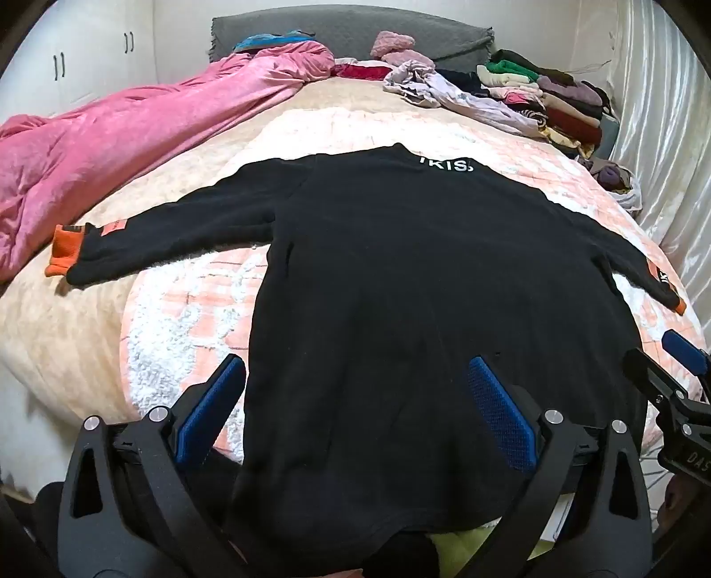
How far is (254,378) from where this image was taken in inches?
6.16

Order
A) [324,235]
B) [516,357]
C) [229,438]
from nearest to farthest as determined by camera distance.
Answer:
[229,438] < [516,357] < [324,235]

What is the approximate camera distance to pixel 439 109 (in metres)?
0.798

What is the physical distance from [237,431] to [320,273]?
0.127m

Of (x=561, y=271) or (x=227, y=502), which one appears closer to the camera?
(x=227, y=502)

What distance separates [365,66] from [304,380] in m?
1.824

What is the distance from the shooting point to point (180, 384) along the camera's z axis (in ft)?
0.514

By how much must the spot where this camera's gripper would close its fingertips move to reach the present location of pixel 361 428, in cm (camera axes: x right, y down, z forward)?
(0.4, 5.0, 1.4)

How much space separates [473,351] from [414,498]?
0.106 meters

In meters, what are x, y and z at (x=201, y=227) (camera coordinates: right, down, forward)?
(-0.153, -0.055, 0.240)

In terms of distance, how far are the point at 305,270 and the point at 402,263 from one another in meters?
0.079

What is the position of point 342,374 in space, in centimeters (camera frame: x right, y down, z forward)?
(-0.8, 5.7, 16.3)

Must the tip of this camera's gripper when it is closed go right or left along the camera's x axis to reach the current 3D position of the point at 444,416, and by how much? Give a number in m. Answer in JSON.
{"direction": "right", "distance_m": 0.056}

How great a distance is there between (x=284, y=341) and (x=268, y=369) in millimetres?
22

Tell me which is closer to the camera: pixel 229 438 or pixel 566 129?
pixel 229 438

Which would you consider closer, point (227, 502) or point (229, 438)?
point (227, 502)

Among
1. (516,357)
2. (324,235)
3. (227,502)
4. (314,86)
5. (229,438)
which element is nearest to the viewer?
(227,502)

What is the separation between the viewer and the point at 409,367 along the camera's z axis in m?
0.167

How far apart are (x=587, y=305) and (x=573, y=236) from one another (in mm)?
130

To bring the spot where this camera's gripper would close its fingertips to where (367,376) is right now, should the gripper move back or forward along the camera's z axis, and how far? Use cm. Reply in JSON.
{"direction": "forward", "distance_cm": 3.3}

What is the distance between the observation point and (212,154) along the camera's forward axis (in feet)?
1.356

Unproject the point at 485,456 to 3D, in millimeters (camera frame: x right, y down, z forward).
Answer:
(81, 108, 130)

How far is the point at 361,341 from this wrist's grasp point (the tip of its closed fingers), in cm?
4.5

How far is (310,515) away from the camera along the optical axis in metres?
0.107

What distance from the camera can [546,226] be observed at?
295mm

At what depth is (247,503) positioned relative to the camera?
0.107 meters

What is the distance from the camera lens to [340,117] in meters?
0.557
